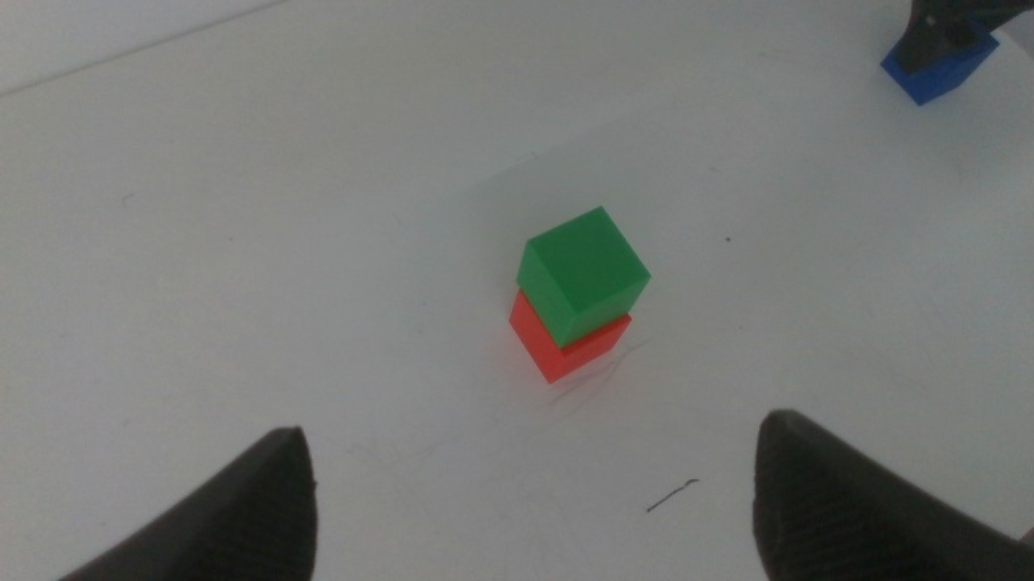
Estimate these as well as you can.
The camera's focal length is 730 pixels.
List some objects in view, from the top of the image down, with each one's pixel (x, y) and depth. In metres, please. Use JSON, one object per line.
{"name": "green cube", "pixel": [580, 275], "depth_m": 0.379}
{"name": "red cube", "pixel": [554, 362], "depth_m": 0.433}

